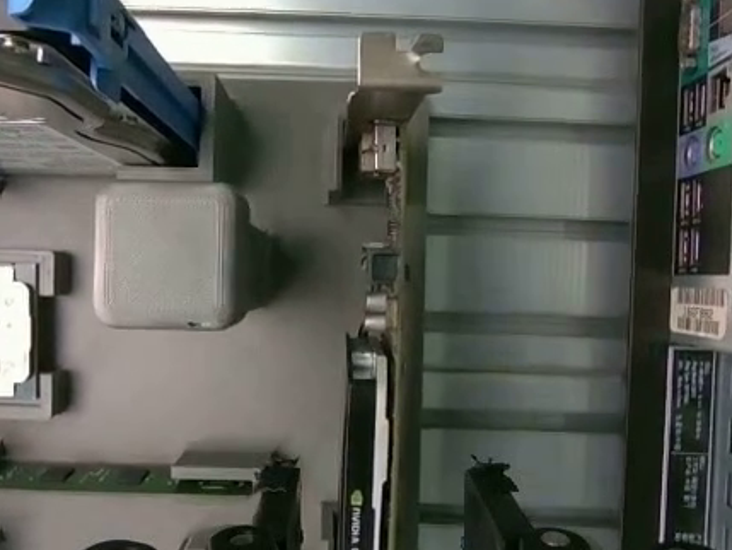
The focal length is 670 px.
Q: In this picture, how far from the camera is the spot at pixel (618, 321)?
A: Depth: 27.9 cm.
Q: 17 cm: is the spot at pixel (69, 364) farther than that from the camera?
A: yes
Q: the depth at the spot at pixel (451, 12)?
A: 27.7 cm, roughly.
